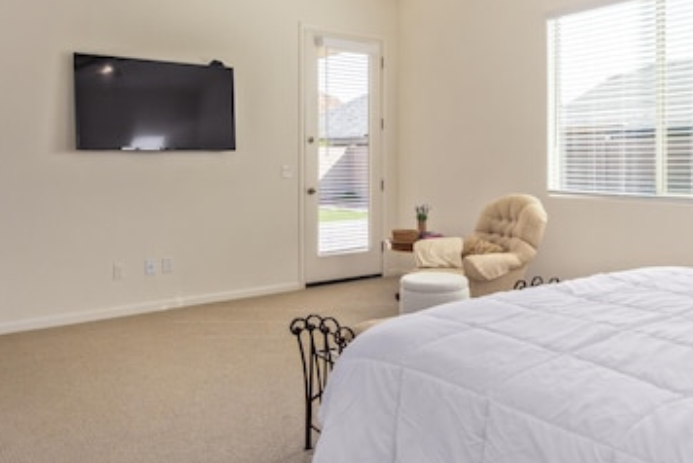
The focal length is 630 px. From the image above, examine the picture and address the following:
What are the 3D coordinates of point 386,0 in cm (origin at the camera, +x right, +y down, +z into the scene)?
(41, -234, 615)

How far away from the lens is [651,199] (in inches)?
164

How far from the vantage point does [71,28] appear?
4598mm

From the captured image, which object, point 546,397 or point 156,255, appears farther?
point 156,255

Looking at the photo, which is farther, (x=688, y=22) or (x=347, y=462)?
(x=688, y=22)

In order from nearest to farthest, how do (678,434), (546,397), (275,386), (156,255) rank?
(678,434)
(546,397)
(275,386)
(156,255)

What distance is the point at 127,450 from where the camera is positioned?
9.22 feet

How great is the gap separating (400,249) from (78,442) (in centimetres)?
285

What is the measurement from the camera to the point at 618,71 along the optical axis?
435cm

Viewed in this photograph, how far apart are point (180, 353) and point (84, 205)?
1.48 meters

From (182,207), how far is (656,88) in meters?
3.70

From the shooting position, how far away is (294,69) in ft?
18.5

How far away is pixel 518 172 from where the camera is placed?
16.7 ft

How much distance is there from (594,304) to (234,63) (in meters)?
4.03

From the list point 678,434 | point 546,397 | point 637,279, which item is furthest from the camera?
point 637,279

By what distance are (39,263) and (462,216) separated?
11.1 ft

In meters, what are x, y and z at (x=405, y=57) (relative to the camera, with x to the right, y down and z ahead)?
(0.61, -1.77, 6.20)

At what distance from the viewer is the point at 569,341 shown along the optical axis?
173 centimetres

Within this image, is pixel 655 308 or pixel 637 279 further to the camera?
pixel 637 279

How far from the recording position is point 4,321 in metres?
4.56

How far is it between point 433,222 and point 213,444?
3651 millimetres

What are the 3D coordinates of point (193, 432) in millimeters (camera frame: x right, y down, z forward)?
(-660, 869, 2952)

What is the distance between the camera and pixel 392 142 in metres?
6.35
